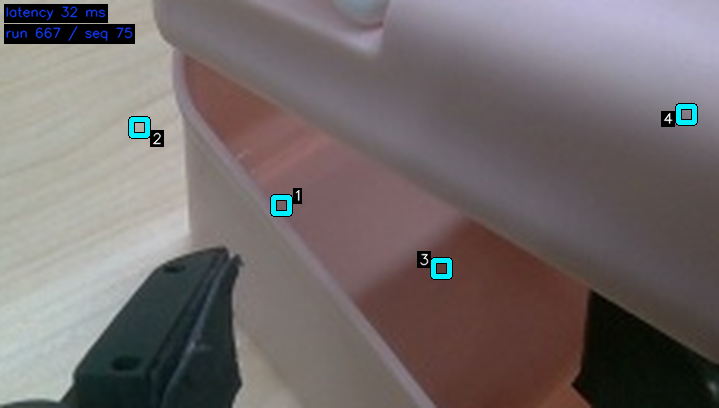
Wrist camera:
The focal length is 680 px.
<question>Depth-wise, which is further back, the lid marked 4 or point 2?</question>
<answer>point 2</answer>
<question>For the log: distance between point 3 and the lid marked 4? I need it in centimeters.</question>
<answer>23.3</answer>
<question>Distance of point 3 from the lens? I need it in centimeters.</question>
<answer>29.0</answer>
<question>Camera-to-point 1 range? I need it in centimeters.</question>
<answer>28.1</answer>
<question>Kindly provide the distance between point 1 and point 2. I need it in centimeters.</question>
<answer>6.8</answer>
